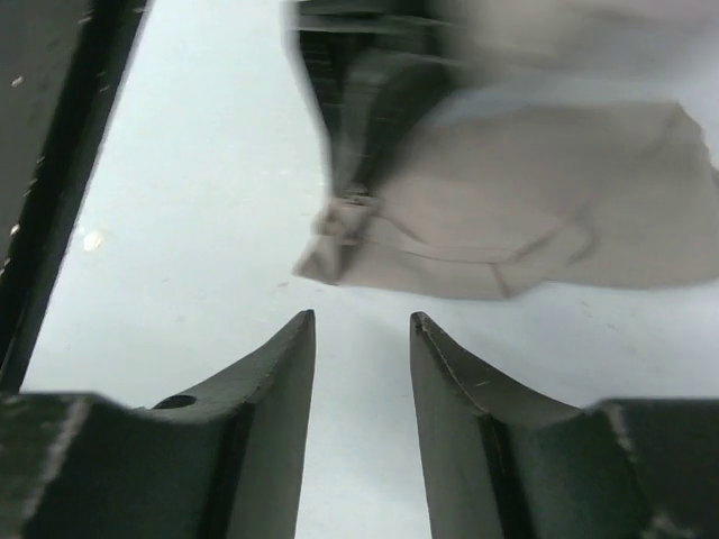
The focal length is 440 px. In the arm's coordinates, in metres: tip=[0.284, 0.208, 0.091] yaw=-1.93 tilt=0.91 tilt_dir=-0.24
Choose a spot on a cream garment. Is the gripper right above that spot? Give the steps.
Cream garment: pixel (495, 207)
Where the gripper would land: (388, 305)
Gap right in the image ≈ 0.055 m
Gap up in the image ≈ 0.050 m
Image right, in the arm's axes = (cos(yaw), sin(yaw)) = (cos(-1.93), sin(-1.93)) = (-0.352, -0.936)
Image up, in the arm's axes = (-sin(yaw), cos(yaw)) = (0.936, -0.352)
Move = gap right × image right + gap up × image up = 0.055 × (-0.352, -0.936) + 0.050 × (0.936, -0.352) = (0.027, -0.069) m
Target = tip + move = (0.284, 0.208) + (0.027, -0.069) = (0.311, 0.139) m
Distance to move = √(0.027² + (-0.069)²) = 0.074 m
Lined up (within 0.02 m)? 0.074 ≥ 0.02, so no
